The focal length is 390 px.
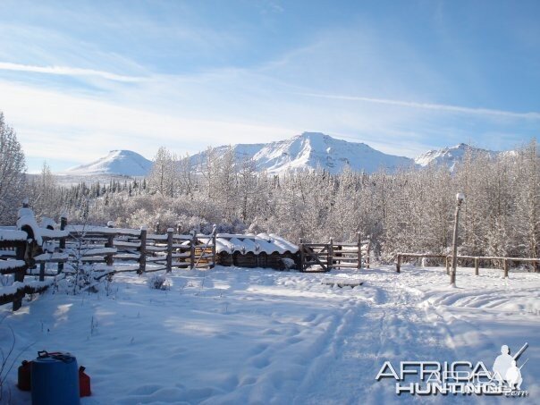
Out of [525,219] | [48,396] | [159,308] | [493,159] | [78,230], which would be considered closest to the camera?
[48,396]

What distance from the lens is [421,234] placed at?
1636 inches

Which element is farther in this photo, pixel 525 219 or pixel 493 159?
pixel 493 159

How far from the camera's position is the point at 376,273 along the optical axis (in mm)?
20859

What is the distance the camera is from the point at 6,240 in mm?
5562

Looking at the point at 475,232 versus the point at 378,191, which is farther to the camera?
the point at 378,191

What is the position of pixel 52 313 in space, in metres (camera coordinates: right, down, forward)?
(-3.56, 1.81, 6.41)

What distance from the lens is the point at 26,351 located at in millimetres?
4695

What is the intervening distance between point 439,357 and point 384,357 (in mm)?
836

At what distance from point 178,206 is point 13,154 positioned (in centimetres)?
1533

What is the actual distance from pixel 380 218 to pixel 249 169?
20.1 m

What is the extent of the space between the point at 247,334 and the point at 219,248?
44.2 feet

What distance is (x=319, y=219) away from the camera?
50719 millimetres

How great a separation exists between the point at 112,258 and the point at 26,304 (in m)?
4.59

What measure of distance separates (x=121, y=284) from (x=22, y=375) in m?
6.93

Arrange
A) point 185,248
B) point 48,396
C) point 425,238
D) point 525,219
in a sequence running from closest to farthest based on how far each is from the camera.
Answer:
1. point 48,396
2. point 185,248
3. point 525,219
4. point 425,238

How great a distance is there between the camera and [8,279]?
8680 mm

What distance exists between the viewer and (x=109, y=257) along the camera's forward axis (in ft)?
36.8

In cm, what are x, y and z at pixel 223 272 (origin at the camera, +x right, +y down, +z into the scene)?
(-198, 294, 1655)

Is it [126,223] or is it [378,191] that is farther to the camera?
[378,191]

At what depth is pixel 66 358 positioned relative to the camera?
3.40 m

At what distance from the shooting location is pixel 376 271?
2209 centimetres

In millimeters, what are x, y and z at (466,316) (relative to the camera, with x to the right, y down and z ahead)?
(4287, 2500, 8570)
